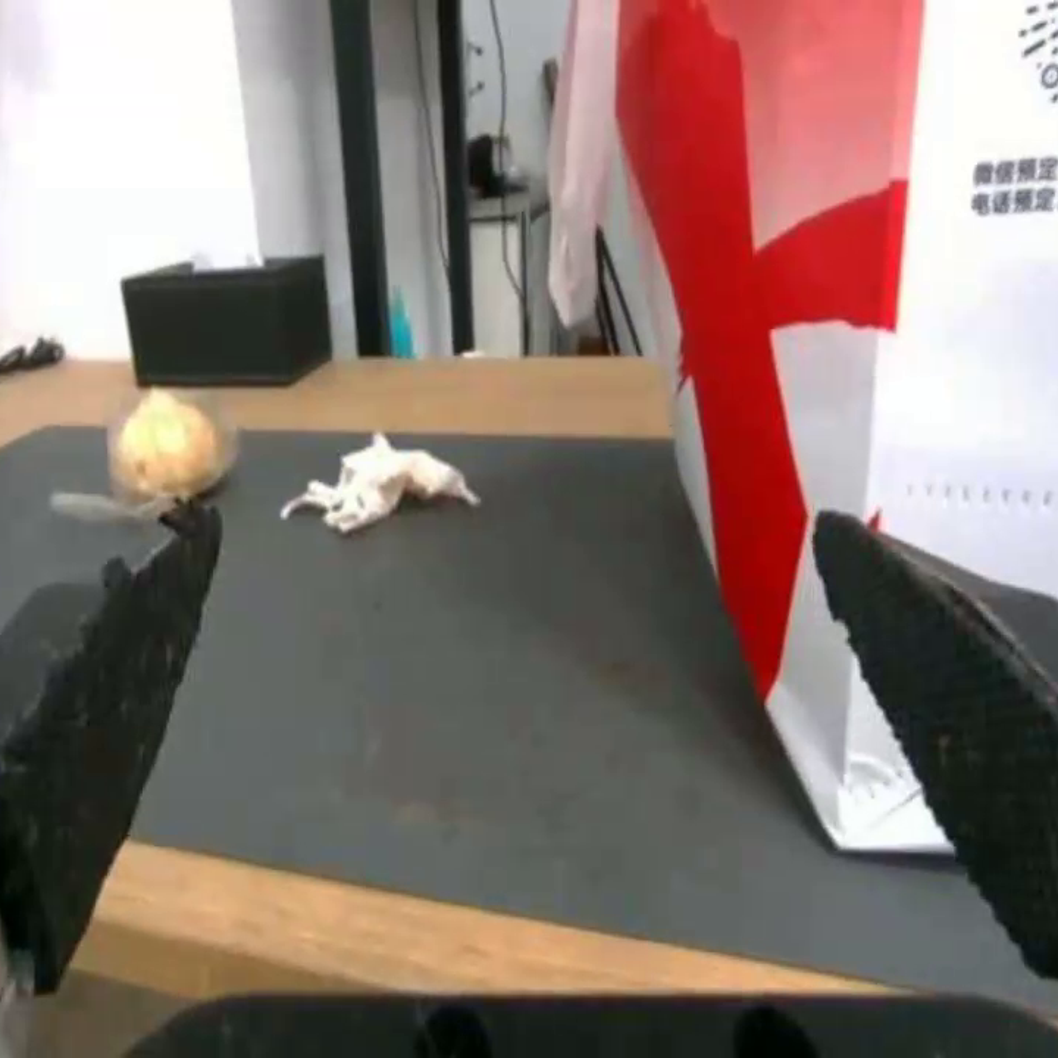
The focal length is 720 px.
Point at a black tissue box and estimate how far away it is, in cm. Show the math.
Position in the image: (218, 325)
Opposite edges: (130, 329), (328, 318)
Size in the image = √((328 - 130)² + (329 - 318)²) = 198 px
True size ≈ 22.6 cm
Distance from the camera = focal length · true size / size in the image = 720 · 22.6 / 198 = 82.2 cm
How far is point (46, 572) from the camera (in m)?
0.468
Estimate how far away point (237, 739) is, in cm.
32.6
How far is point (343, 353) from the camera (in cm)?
108.8
